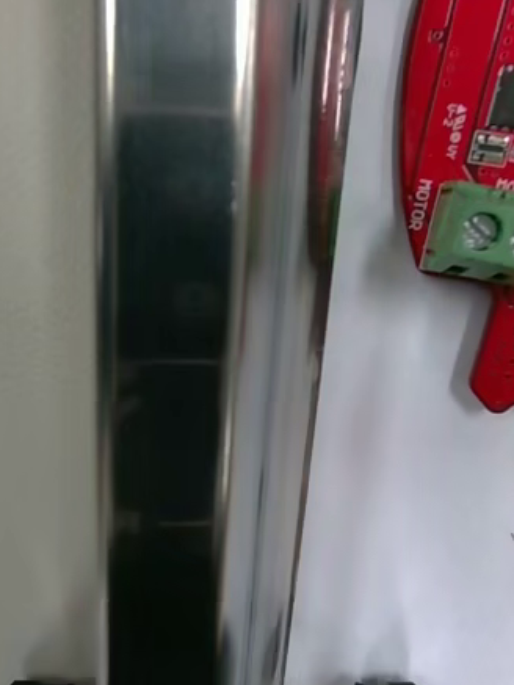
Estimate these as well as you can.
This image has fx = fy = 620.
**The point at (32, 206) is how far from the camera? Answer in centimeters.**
~7.6 cm

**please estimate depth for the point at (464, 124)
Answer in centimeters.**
~7.5 cm

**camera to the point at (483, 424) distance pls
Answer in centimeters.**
~8.6 cm

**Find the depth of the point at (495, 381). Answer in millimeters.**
~82 mm

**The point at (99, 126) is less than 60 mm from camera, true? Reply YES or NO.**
YES

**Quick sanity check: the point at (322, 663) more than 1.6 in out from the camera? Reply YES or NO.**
YES

